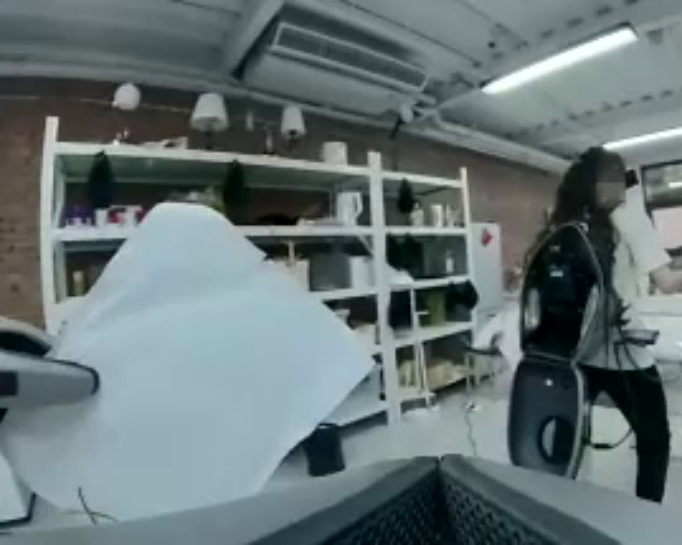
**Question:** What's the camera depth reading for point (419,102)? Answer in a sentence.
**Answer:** From the lens, point (419,102) is about 3.28 m away.

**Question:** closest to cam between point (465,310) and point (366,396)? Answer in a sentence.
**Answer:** Between point (465,310) and point (366,396), the one closer to the camera is point (366,396).

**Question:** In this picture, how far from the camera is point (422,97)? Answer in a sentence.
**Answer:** The distance between the lens and point (422,97) is 3.25 m.

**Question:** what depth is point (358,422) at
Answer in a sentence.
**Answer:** Relative to the camera, point (358,422) sits at a depth of 2.83 m.

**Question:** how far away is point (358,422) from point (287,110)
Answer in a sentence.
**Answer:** The distance separating point (287,110) and point (358,422) is roughly 2.26 m.

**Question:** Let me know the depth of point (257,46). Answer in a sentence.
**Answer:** In camera coordinates, point (257,46) has a depth of 2.46 m.

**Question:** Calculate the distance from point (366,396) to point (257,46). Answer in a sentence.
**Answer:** In the real scene, point (366,396) and point (257,46) are separated by 2.53 m, point to point.

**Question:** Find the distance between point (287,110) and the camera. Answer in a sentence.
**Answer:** Measured from the camera, point (287,110) is 2.48 m away.

